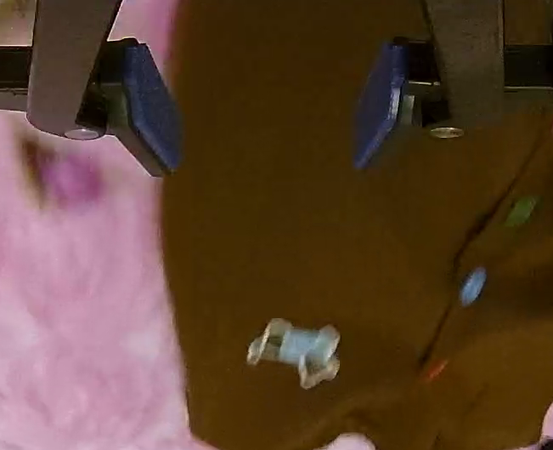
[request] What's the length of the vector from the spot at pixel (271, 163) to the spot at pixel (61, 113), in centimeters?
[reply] That's roughly 19.8cm.
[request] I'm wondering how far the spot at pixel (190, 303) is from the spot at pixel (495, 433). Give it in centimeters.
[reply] Around 34.3cm, point to point.
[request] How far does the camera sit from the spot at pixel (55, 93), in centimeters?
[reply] It's 8.5cm away.
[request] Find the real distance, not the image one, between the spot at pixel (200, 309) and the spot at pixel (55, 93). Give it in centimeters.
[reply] I get 25.8cm.
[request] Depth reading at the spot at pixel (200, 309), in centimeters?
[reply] Somewhere near 33.5cm.
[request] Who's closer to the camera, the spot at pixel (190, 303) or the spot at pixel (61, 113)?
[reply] The spot at pixel (61, 113), by the look of it.
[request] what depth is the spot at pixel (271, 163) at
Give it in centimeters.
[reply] 28.7cm or so.
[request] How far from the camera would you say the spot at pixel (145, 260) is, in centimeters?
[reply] That's 32.3cm.
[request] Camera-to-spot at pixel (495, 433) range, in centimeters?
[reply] It's 52.4cm away.
